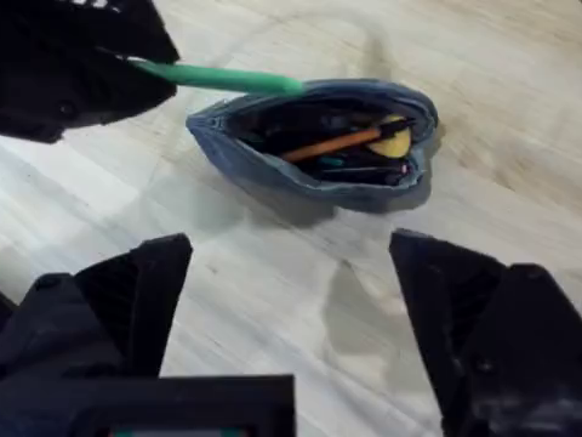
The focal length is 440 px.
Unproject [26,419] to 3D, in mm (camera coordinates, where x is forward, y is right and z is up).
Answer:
(91, -54, -41)

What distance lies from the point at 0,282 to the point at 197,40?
1.245 ft

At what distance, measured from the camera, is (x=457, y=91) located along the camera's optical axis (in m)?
0.42

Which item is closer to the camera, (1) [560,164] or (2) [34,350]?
(2) [34,350]

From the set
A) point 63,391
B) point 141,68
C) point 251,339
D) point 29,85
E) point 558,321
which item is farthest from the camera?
point 251,339

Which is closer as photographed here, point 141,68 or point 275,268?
point 141,68

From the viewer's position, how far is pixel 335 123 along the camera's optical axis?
1.375ft

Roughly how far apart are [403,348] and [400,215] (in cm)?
12.4

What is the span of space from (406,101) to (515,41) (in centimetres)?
14.4

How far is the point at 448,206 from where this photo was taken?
41.6 cm

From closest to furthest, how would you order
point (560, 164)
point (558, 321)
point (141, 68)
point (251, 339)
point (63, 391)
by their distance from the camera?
point (63, 391)
point (558, 321)
point (141, 68)
point (560, 164)
point (251, 339)

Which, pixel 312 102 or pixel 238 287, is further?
pixel 238 287

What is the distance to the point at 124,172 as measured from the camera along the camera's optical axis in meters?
0.51

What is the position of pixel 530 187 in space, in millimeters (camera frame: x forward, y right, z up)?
(399, 215, 28)

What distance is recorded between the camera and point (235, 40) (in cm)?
49.3

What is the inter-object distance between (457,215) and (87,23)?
1.121 feet

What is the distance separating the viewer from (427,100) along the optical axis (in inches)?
14.16

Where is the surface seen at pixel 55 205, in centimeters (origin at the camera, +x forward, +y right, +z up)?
(53.5, -28.6, 1.5)

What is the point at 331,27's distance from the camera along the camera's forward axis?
46.4 centimetres

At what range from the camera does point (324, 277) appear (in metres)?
0.44

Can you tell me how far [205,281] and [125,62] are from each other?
1.029 ft

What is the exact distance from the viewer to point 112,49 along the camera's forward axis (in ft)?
0.63

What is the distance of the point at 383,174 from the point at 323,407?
228 millimetres
